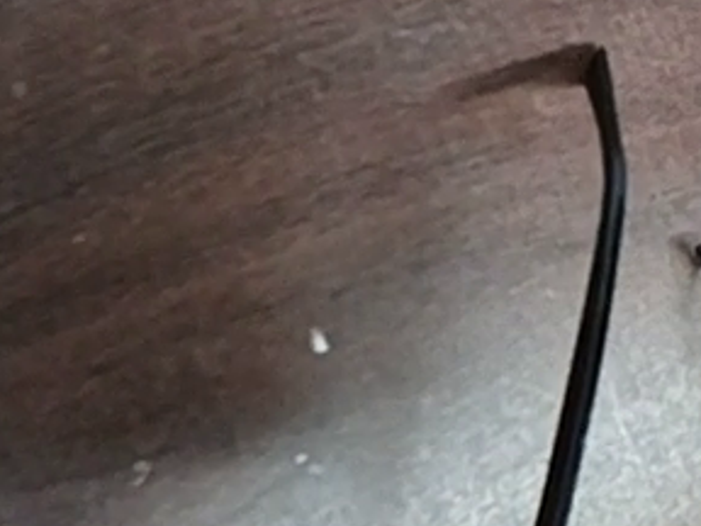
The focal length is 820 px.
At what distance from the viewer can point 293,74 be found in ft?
0.46

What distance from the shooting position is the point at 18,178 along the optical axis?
0.13 meters

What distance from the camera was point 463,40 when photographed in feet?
0.48

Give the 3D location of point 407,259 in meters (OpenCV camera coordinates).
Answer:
(0.010, -0.001, 0.147)

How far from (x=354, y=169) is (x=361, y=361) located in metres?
0.03

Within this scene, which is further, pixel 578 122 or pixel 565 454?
pixel 578 122

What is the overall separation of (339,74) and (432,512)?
0.08 metres

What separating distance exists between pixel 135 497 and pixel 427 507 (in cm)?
5.5

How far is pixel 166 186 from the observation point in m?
0.14

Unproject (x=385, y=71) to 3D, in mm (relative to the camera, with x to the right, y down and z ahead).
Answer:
(6, -34, 144)

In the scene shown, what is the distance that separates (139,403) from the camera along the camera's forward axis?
13.8 centimetres

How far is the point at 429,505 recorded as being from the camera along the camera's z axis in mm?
152

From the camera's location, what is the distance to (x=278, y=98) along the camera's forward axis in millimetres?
140

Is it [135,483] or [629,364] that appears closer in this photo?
[135,483]

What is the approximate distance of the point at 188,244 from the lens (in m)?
0.14

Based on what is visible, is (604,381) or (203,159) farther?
(604,381)

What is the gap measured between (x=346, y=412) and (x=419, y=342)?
18mm

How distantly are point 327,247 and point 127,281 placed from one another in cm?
3.5

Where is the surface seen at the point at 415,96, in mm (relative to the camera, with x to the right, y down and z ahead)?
(12, -30, 145)

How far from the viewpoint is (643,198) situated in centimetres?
15.7
